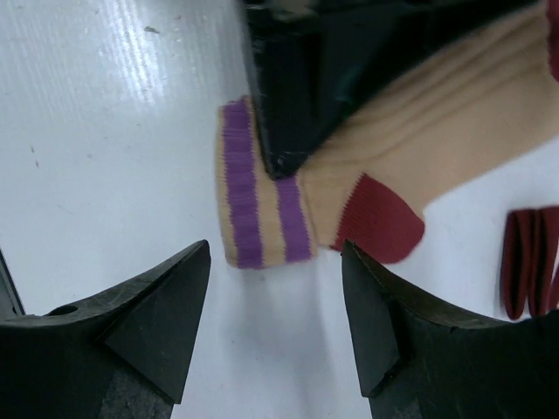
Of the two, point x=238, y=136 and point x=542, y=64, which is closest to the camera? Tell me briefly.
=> The nearer one is point x=238, y=136.
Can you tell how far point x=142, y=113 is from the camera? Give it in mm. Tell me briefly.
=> About 181 millimeters from the camera.
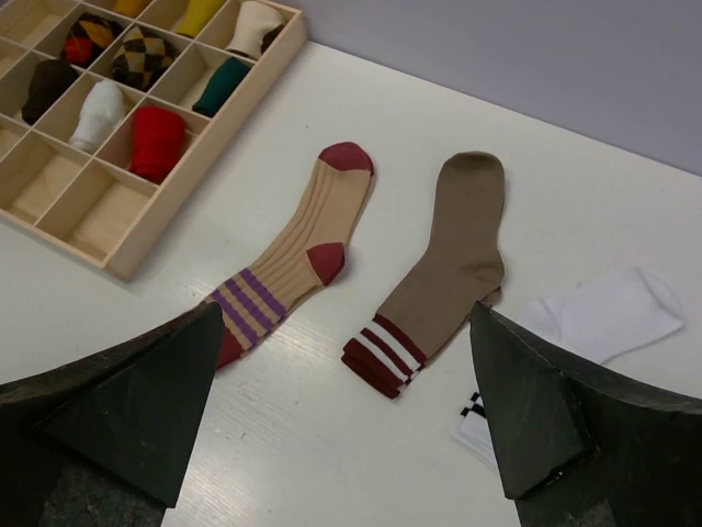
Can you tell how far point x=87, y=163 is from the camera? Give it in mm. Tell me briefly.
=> About 560 millimeters from the camera.
